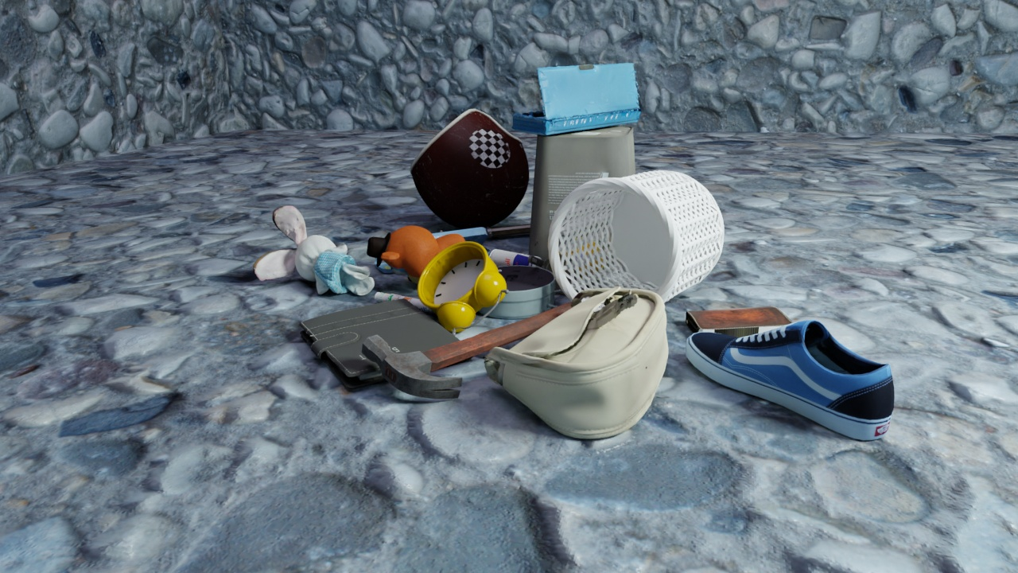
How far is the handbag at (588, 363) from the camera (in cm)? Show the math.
Opposite edges: (484, 361), (667, 361)
Real span ≈ 20.2 cm
Span in the image = 667 − 484 = 183 px
Focal length ≈ 730 px
Distance = focal length × real span ÷ span in the image = 730 × 20.2 ÷ 183 = 80.6 cm
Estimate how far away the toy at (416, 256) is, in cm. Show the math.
Opposite edges: (367, 254), (464, 240)
Real span ≈ 15.6 cm
Span in the image = √((464 − 367)² + (254 − 240)²) = 98 px
Distance = focal length × real span ÷ span in the image = 730 × 15.6 ÷ 98 = 116.2 cm
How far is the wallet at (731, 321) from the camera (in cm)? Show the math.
Opposite edges: (687, 325), (789, 320)
Real span ≈ 13.5 cm
Span in the image = √((789 − 687)² + (325 − 320)²) = 102 px
Distance = focal length × real span ÷ span in the image = 730 × 13.5 ÷ 102 = 96.6 cm
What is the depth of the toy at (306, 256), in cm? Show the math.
Opposite edges: (256, 260), (373, 288)
Real span ≈ 19.5 cm
Span in the image = √((373 − 256)² + (288 − 260)²) = 120 px
Distance = focal length × real span ÷ span in the image = 730 × 19.5 ÷ 120 = 118.6 cm
